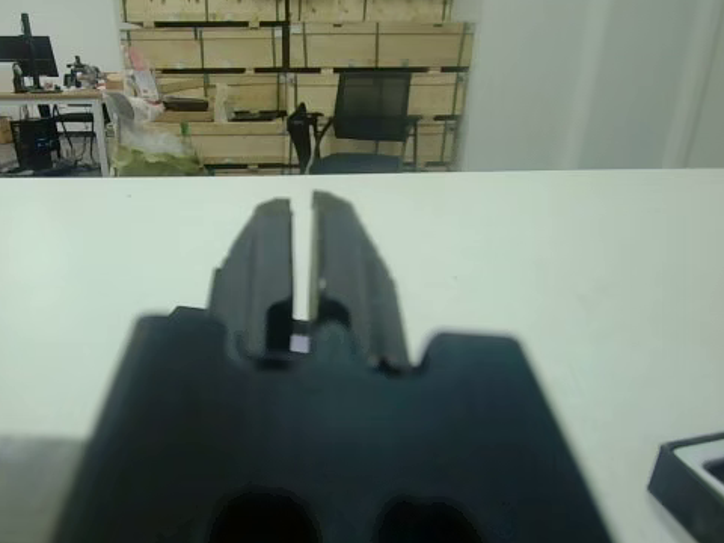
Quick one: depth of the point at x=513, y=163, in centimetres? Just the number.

263.4

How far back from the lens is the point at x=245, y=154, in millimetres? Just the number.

2544

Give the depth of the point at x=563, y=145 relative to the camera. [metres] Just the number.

2.600

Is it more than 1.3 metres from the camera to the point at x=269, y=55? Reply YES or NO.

YES

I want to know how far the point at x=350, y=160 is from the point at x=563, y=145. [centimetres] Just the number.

118.5

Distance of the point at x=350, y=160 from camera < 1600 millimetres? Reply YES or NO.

NO

